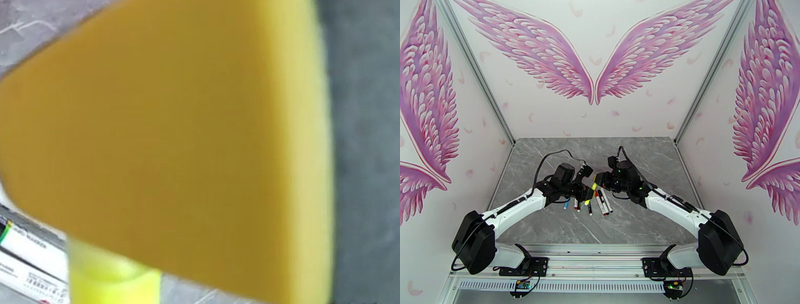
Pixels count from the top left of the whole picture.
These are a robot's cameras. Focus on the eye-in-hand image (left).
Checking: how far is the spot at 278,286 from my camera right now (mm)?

35

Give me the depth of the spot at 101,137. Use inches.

1.5

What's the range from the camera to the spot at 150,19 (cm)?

3.2

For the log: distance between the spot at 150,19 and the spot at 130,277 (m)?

0.043

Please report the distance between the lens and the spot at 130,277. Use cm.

6.3

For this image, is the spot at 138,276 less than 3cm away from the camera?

no

